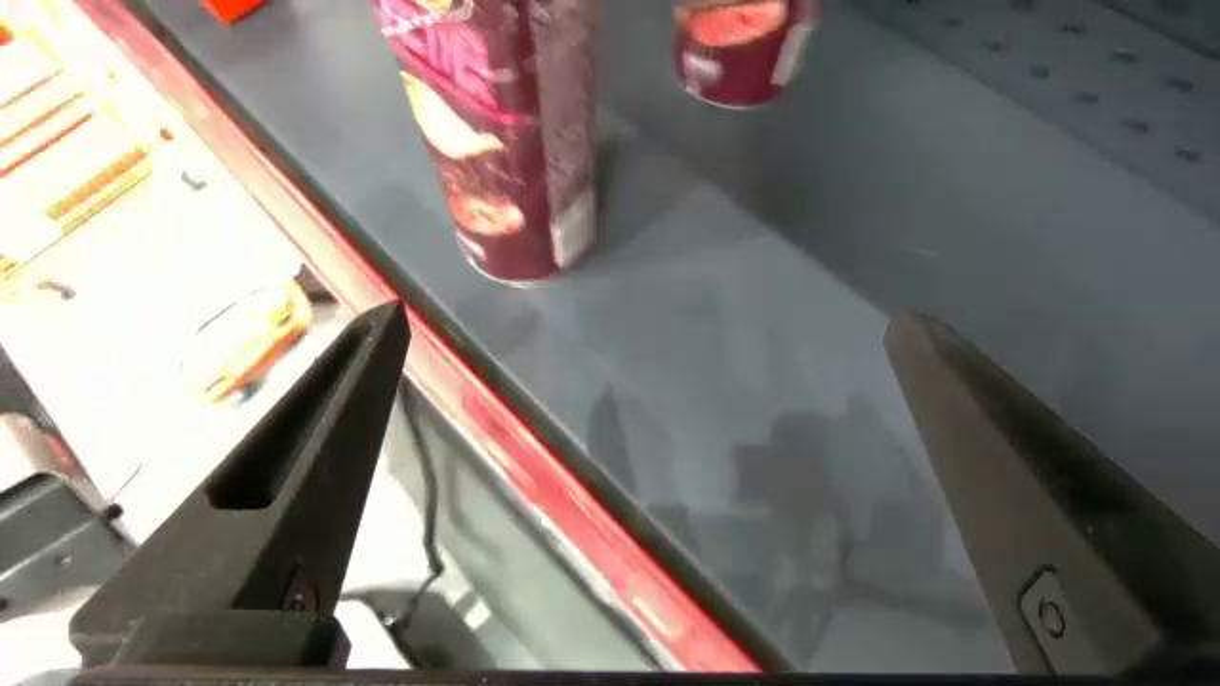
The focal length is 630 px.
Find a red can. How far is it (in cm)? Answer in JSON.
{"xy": [744, 37], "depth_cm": 31.1}
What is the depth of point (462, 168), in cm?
22.9
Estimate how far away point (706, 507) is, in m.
0.255
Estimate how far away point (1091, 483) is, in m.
0.081
